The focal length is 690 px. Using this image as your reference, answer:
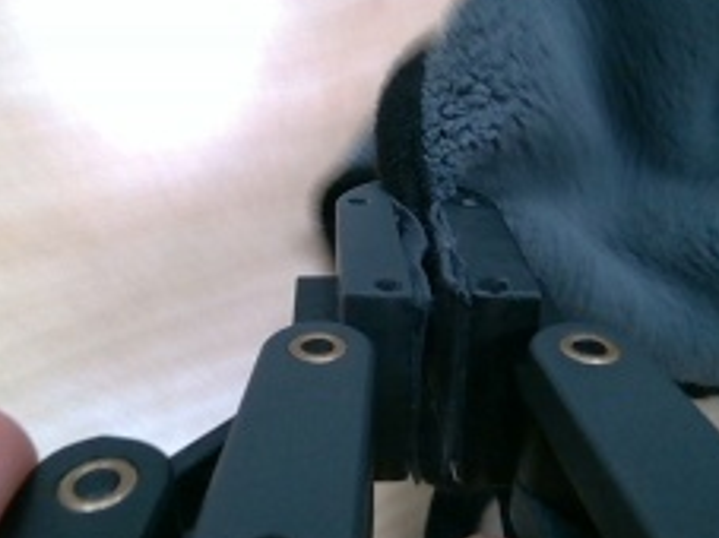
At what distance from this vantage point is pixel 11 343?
0.513 ft

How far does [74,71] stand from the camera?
0.208 m

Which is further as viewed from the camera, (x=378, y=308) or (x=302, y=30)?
(x=302, y=30)

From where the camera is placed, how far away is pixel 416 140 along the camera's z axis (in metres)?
0.113

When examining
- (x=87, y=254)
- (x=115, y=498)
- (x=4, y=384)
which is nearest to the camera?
(x=115, y=498)

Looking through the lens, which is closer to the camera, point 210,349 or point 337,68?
point 210,349

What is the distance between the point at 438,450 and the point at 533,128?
0.060 m

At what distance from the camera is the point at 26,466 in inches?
2.42

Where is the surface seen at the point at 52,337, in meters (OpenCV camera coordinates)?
(-0.072, 0.016, 0.159)

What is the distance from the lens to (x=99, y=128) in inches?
7.77

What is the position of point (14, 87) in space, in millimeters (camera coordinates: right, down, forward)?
(-104, -55, 201)

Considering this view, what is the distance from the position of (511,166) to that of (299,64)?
125mm

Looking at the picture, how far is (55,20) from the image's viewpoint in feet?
0.724

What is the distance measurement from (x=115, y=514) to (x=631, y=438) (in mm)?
45

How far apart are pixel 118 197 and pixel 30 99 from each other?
4.8 centimetres

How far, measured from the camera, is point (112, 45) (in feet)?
0.714

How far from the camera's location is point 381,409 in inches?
3.43

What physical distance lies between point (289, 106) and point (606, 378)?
0.533 feet

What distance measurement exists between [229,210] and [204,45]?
0.071m

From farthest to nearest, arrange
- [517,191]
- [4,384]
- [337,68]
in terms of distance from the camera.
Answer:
[337,68]
[4,384]
[517,191]

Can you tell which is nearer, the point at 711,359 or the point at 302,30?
the point at 711,359

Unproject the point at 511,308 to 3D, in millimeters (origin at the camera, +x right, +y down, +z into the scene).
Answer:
(18, 5, 83)

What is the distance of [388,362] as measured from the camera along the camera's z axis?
3.36 inches
